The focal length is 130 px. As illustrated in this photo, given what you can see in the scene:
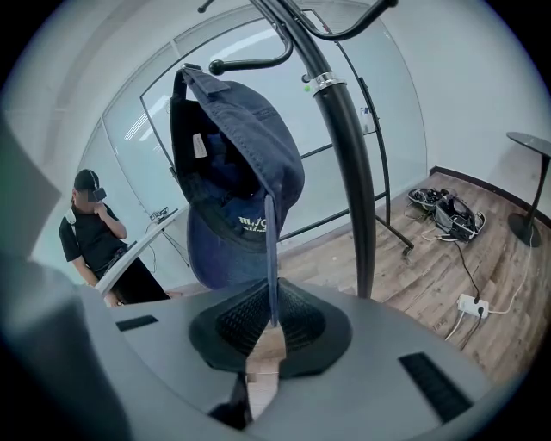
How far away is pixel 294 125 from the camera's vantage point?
1.977 feet

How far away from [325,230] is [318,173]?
0.580 m

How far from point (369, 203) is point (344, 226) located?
46.44 inches

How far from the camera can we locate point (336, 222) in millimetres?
1245

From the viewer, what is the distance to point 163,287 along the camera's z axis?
1496mm

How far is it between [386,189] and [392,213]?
50.3cm

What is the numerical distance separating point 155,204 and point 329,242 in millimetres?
1676

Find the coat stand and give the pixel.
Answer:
(349, 172)

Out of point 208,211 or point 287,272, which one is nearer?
point 208,211

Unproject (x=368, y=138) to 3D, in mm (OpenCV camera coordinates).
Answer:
(788, -664, 862)

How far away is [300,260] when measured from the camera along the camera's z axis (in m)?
1.140

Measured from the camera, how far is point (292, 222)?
120.6 cm

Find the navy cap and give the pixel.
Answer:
(241, 146)

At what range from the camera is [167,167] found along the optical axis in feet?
2.703

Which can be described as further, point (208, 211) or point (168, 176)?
point (168, 176)

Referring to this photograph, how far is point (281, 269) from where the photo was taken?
3.751ft

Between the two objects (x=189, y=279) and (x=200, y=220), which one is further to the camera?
(x=189, y=279)

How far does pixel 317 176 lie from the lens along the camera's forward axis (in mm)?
1018

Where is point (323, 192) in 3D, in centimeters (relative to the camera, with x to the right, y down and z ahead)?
(41.3, -21.0, 108.5)
